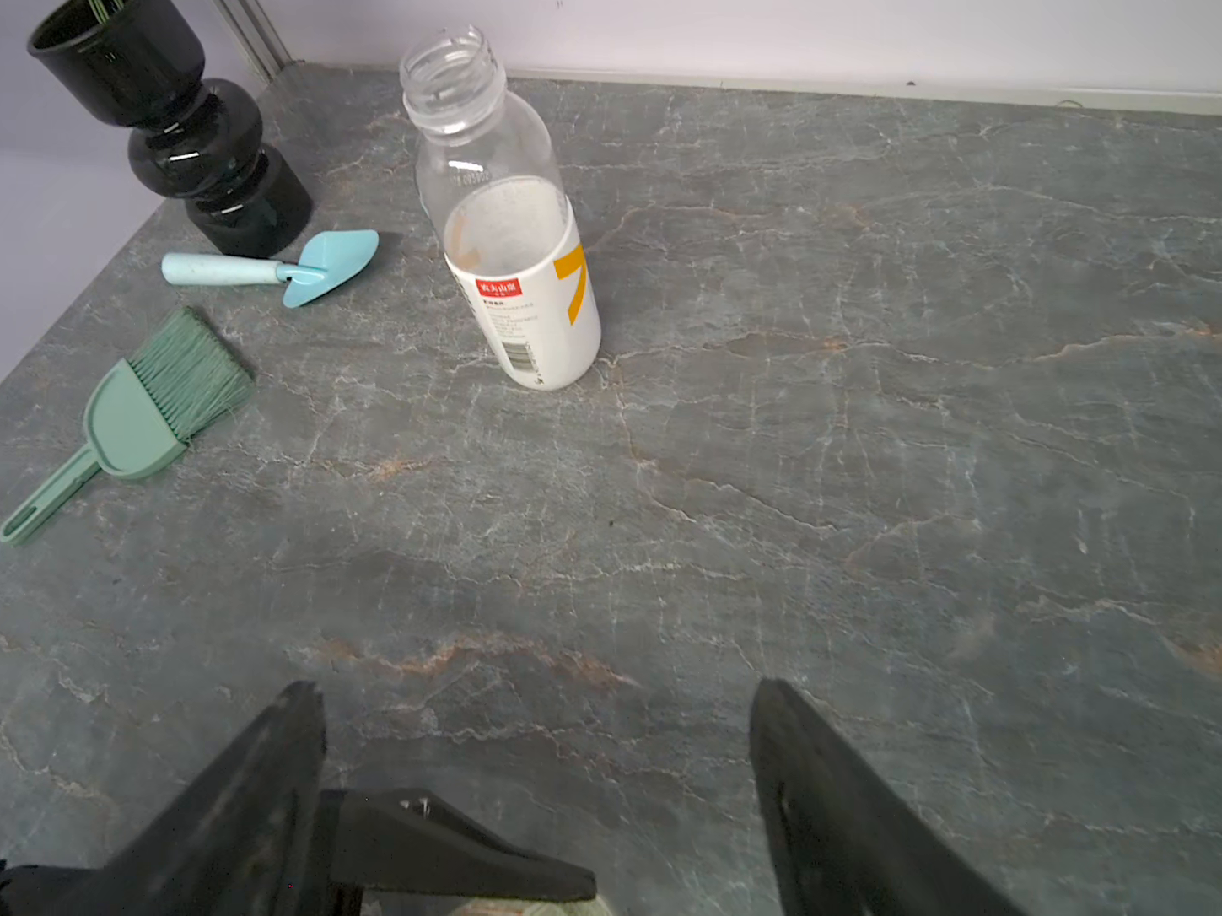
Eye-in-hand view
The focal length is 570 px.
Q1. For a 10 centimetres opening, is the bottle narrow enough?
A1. Yes.

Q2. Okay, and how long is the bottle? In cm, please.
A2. Around 17.8 centimetres.

